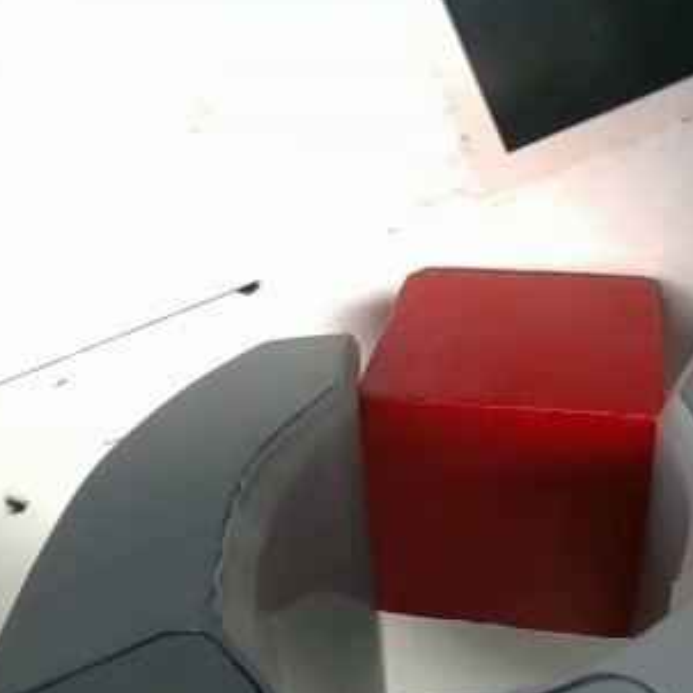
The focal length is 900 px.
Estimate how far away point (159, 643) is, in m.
0.07
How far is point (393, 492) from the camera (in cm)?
12.1
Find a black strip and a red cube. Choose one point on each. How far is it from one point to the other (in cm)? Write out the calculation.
Black strip: at (565, 49), depth ≈ 12.8 cm
Red cube: at (515, 386), depth ≈ 11.5 cm
Offset across the image ≈ 5.0 cm
Depth offset = 12.8 - 11.5 = 1.3 cm
Straight-line distance = √(offset across the image² + depth offset²) = √(5.0² + 1.3²) = 5.2 cm
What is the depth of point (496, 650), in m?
0.20
